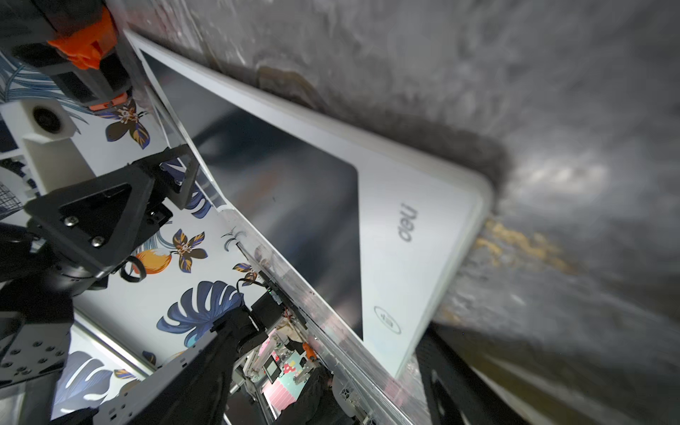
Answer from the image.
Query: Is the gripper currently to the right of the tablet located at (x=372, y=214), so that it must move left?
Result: no
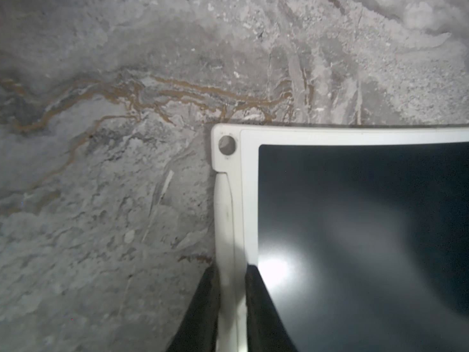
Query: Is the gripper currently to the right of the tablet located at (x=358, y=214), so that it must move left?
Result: no
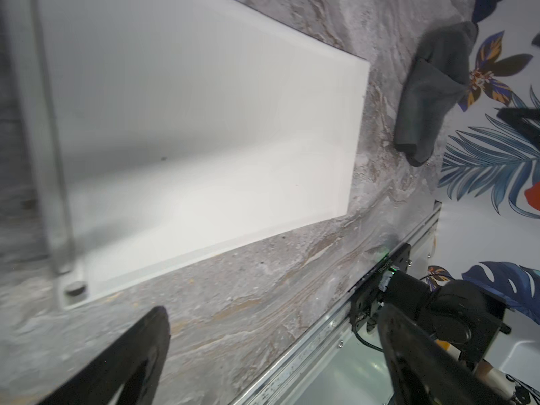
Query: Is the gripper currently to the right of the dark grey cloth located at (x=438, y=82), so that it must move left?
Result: no
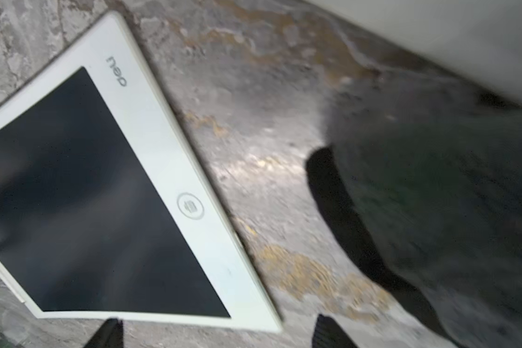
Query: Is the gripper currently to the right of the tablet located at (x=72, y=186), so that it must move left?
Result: yes
